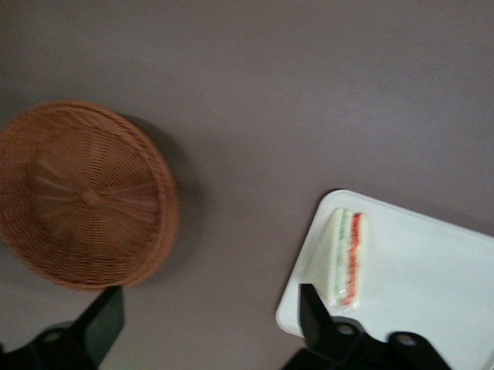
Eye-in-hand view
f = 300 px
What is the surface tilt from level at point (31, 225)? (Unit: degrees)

52°

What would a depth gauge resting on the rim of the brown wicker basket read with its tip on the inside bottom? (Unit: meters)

0.048 m

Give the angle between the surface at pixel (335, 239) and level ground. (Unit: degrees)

12°

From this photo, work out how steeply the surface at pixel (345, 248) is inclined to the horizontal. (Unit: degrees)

36°

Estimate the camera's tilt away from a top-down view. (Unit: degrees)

13°

